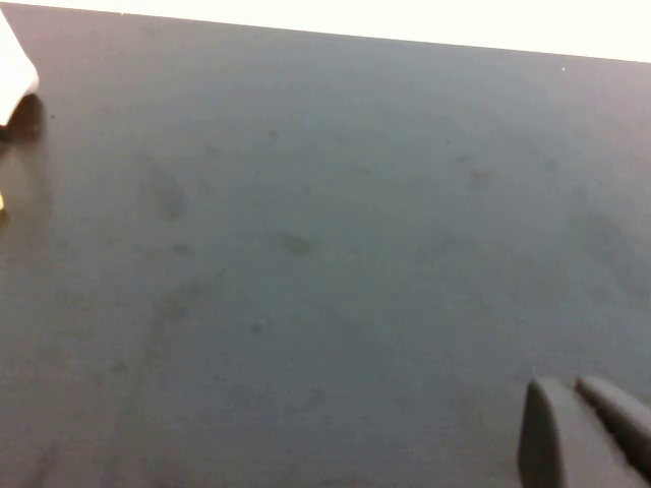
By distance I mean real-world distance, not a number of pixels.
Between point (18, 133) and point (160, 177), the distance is 0.093 meters.
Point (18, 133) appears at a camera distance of 0.361 meters.
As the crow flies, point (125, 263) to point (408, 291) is 0.135 meters.
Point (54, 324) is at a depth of 0.265 meters.
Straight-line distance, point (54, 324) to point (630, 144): 0.357 meters.
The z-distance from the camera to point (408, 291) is 0.296 meters.
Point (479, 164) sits 0.375 meters from the camera.
